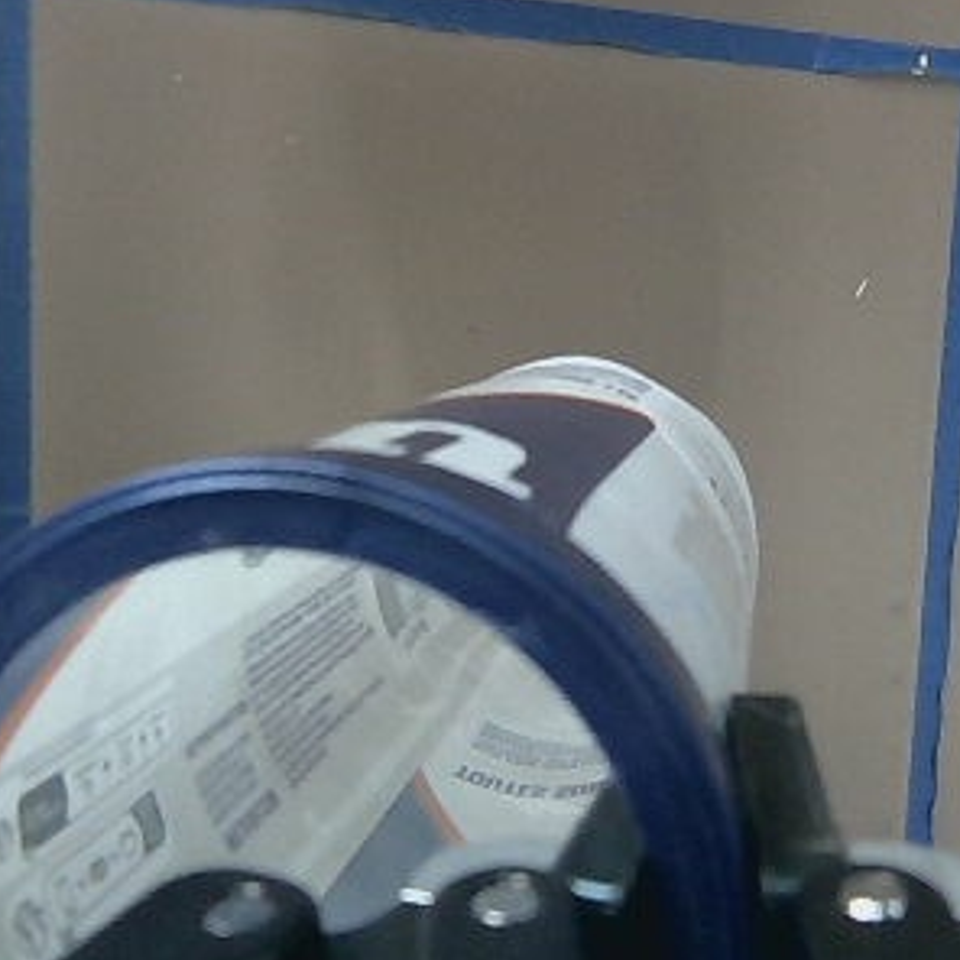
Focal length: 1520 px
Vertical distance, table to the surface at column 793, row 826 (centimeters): 23.9
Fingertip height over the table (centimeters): 20.9
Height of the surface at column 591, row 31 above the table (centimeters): 0.0
